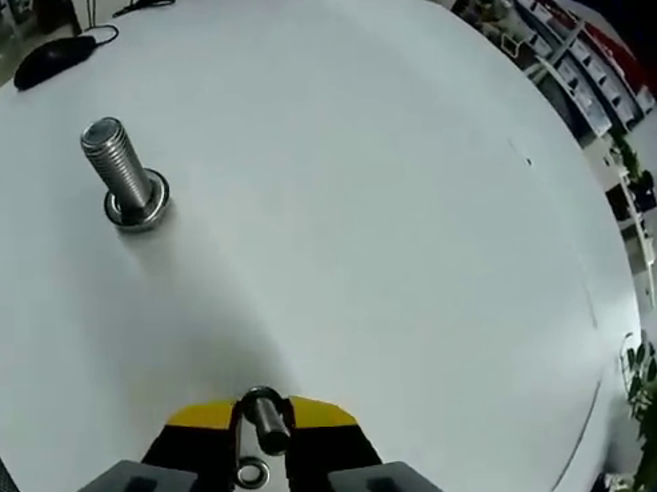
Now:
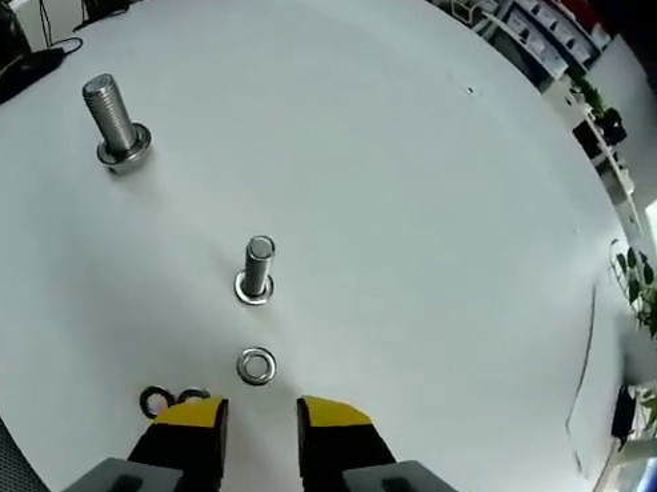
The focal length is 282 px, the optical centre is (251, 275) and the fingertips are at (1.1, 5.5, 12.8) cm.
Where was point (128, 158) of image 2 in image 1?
[140, 220]
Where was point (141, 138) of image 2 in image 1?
[158, 190]
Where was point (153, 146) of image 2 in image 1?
[174, 199]
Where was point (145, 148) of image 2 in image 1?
[162, 206]
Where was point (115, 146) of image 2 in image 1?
[125, 201]
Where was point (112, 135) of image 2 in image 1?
[121, 189]
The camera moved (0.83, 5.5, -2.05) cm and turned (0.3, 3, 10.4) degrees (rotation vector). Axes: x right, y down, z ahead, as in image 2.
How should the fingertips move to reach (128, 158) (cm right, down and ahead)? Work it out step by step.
Same point in image 1: (140, 220)
Lens distortion: too large to triangulate
Estimated depth ≈ 15.0 cm
Right of the camera ≈ -7.5 cm
Down from the camera ≈ -7.2 cm
Offset = (right, down, depth) - fingertips = (-7.5, -7.2, 15.0) - (1.1, 5.5, 12.8) = (-8.6, -12.7, 2.2) cm
Between the fingers? no
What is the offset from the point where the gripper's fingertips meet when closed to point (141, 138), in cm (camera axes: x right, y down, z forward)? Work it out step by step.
Same point in image 1: (158, 190)
Lens distortion: too large to triangulate
Estimated depth ≈ 15.3 cm
Right of the camera ≈ -6.9 cm
Down from the camera ≈ -8.7 cm
Offset = (right, down, depth) - fingertips = (-6.9, -8.7, 15.3) - (1.1, 5.5, 12.8) = (-8.0, -14.2, 2.5) cm
Between the fingers? no
